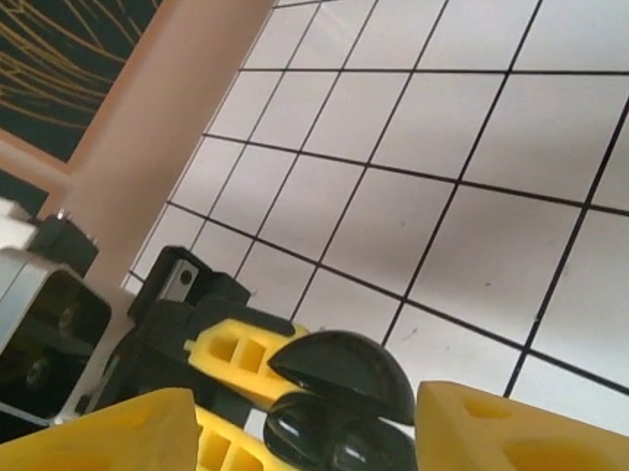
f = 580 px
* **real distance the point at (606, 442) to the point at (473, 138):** 409 mm
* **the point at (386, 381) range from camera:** 152 mm
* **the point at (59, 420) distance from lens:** 185 mm
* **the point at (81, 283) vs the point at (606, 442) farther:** The point at (81, 283)
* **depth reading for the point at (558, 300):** 363 mm
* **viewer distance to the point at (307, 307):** 498 mm
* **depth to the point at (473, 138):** 456 mm
